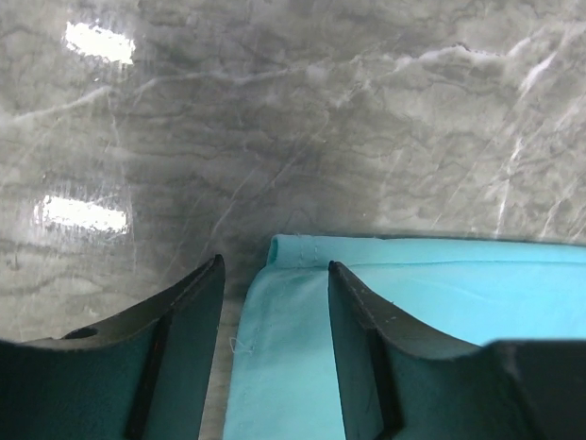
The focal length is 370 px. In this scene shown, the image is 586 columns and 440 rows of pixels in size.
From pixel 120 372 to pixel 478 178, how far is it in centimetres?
16.9

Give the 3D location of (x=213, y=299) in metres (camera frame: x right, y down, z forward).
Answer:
(-0.028, 0.028, 0.130)

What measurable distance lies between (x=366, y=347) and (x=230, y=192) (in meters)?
0.09

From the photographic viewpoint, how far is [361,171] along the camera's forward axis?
0.16 meters

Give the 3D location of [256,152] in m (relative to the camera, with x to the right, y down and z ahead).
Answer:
(-0.014, -0.026, 0.141)

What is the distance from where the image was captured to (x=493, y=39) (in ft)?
0.49

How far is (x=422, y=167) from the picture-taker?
164 millimetres

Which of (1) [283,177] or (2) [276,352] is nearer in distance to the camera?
(1) [283,177]

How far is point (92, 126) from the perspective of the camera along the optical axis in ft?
0.41

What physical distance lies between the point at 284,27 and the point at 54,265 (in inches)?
4.76

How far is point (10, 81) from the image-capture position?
0.11 m

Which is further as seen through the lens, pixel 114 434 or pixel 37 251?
pixel 37 251

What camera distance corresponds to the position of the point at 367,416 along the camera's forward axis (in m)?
0.07

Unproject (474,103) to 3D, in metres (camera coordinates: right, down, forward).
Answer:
(0.078, -0.050, 0.159)

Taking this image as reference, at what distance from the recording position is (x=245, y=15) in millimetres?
124

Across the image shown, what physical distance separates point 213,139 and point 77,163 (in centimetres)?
4.7

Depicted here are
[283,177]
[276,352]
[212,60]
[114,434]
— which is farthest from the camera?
[276,352]

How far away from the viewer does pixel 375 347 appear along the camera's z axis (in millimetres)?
70

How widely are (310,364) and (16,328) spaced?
5.07 inches

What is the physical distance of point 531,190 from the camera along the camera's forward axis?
7.30 inches

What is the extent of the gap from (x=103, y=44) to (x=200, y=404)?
117 mm

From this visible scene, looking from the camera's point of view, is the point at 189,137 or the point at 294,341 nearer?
the point at 189,137

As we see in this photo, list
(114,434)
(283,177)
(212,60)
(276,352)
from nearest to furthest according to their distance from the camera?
1. (114,434)
2. (212,60)
3. (283,177)
4. (276,352)
